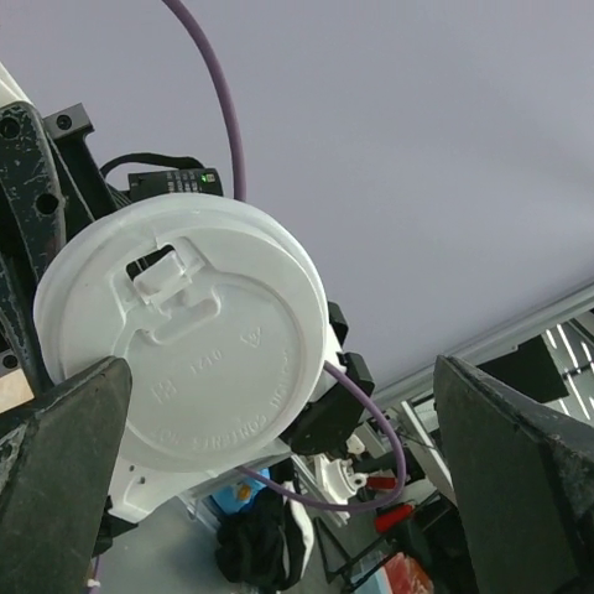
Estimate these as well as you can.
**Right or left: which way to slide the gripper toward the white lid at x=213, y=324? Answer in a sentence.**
The side of the gripper that the white lid at x=213, y=324 is on is the left.

